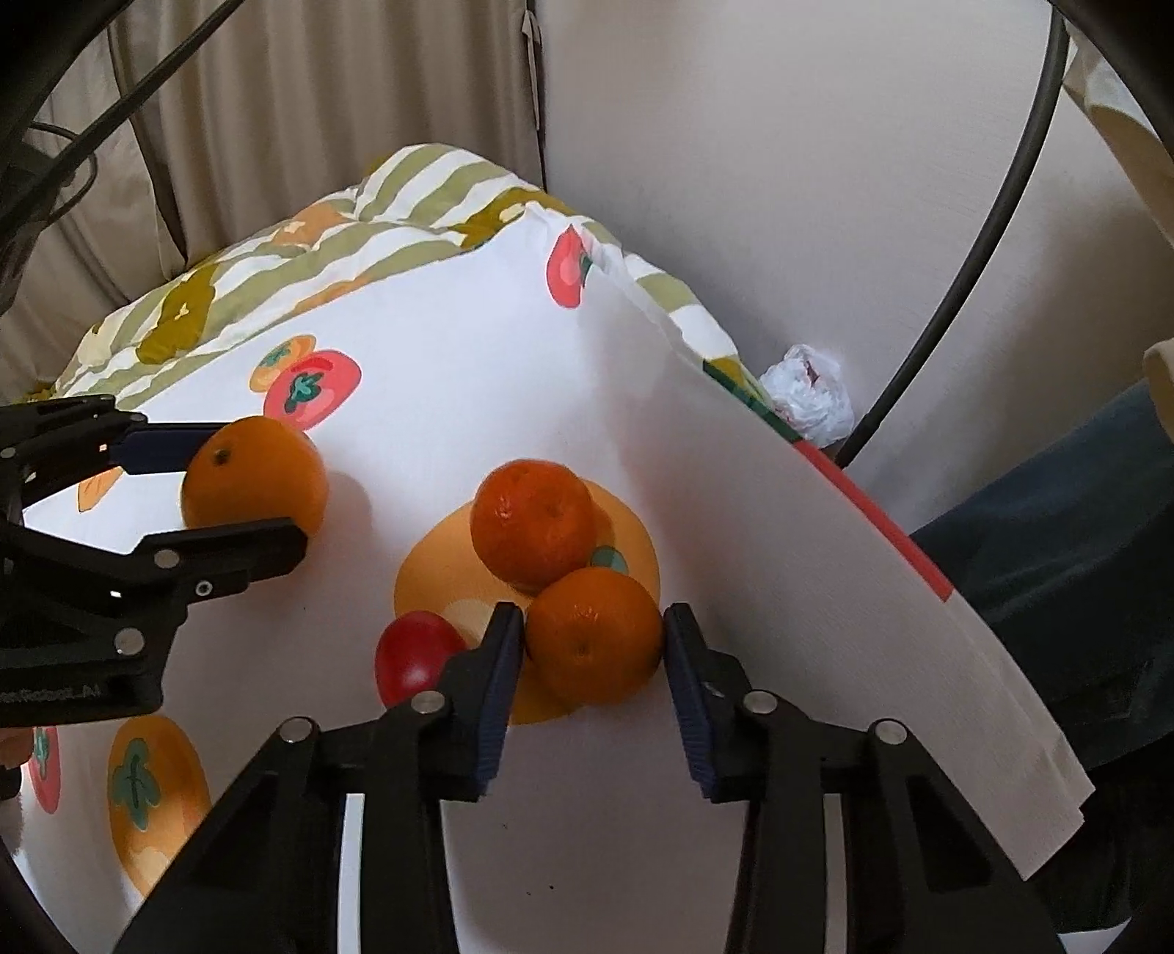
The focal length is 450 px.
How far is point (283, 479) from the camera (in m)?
0.113
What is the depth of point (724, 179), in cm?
55.9
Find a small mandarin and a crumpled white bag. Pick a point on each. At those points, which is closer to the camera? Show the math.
Small mandarin: pixel (593, 635), depth ≈ 10.3 cm
Crumpled white bag: pixel (808, 396), depth ≈ 55.6 cm
Compare the depths: 10.3 < 55.6
Closer: small mandarin
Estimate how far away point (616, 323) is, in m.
0.155
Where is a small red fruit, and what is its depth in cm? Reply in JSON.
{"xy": [415, 657], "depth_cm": 10.6}
